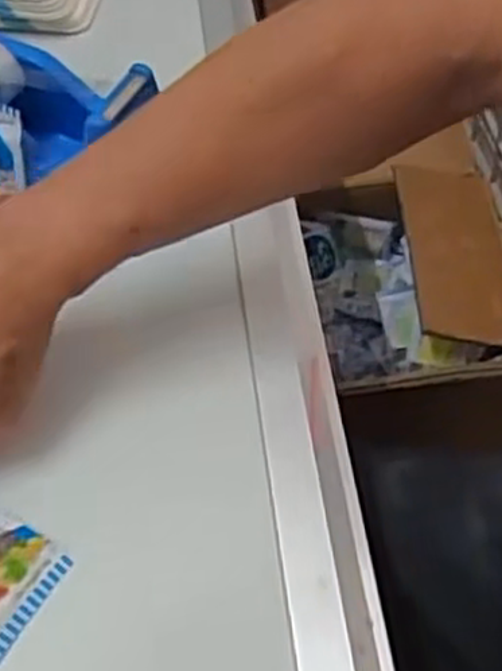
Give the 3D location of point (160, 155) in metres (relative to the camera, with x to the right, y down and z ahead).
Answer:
(-0.038, -0.076, 0.380)

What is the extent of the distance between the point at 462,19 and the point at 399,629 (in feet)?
1.295

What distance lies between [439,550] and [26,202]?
0.311m

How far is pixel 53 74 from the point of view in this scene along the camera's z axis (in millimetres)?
528

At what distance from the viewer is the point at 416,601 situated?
1.859ft

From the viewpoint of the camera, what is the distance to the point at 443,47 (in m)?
0.329

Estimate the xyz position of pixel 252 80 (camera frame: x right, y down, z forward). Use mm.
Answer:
(0, -104, 359)

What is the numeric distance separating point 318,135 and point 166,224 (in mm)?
79

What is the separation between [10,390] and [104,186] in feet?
0.335

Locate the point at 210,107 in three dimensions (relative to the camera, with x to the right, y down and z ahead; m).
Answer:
(-0.017, -0.094, 0.367)

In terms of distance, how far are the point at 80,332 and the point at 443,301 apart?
543 mm

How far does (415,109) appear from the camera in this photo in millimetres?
358

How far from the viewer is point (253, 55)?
36.0 cm

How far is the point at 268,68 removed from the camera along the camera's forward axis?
14.02 inches

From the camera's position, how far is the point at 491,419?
3.915ft

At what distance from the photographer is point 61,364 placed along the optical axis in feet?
1.639

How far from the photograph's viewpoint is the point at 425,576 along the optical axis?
55.8 cm
